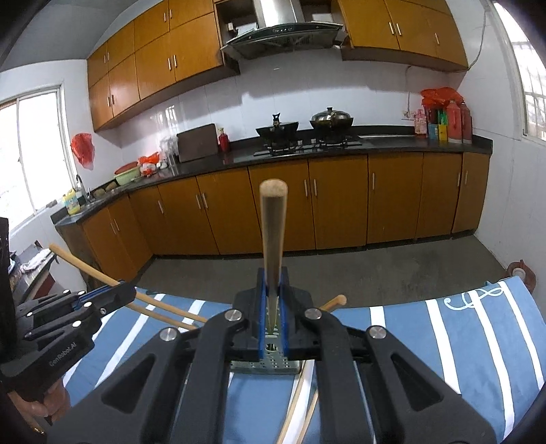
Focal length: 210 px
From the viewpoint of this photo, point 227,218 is one hundred forty-eight centimetres away.
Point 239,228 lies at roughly one hundred fifty-one centimetres from the camera.
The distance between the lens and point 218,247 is one hundred sixty-two centimetres.
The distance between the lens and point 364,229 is one hundred thirty-eight centimetres.
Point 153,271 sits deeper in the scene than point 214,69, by forty-seven centimetres.
